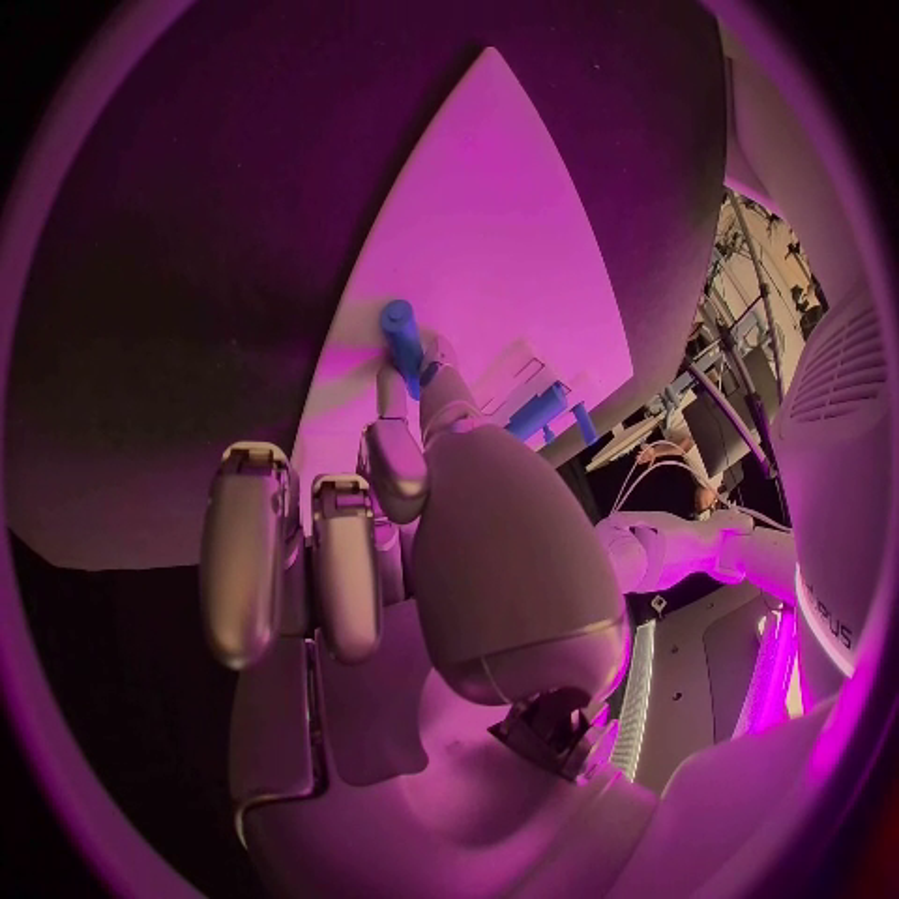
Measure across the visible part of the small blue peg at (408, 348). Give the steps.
Actual size ≈ 1.6 cm
Opposite edges: (388, 354), (422, 345)
Size in the image = sqrt((422 - 388)^2 + (354 - 345)^2) = 35 px
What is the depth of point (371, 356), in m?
0.118
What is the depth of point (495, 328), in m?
0.136
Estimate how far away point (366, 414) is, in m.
0.152
